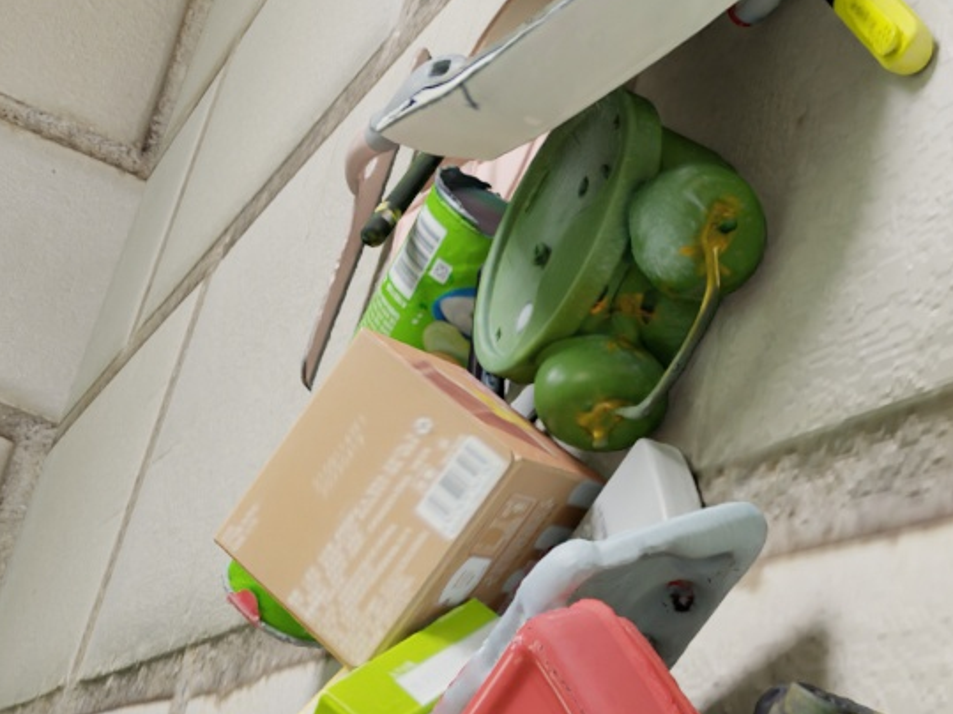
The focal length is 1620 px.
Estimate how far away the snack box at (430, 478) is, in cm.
57.9
